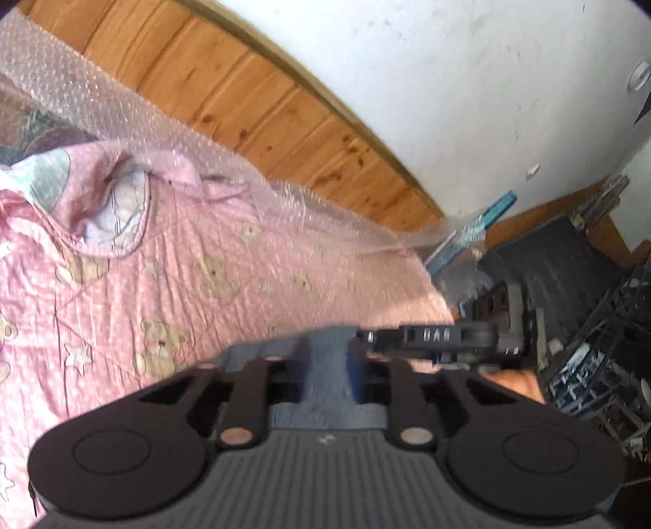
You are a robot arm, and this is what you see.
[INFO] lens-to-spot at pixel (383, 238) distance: 817 millimetres
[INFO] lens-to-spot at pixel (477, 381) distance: 79 millimetres
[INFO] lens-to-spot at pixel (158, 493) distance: 38 millimetres
